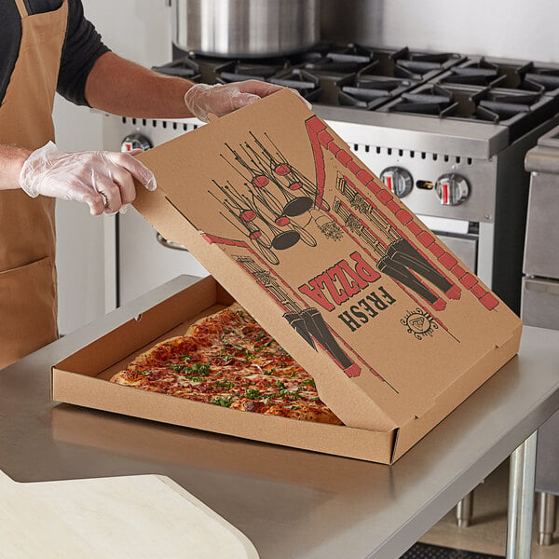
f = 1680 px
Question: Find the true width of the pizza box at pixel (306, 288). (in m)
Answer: Side to side, the width of the pizza box at pixel (306, 288) is about 0.50 meters.

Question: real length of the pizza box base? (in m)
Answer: At its longest, the pizza box base measures roughly 0.49 meters.

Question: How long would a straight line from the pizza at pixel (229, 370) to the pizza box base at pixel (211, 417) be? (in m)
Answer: Going straight from the pizza at pixel (229, 370) to the pizza box base at pixel (211, 417) covers 0.15 meters.

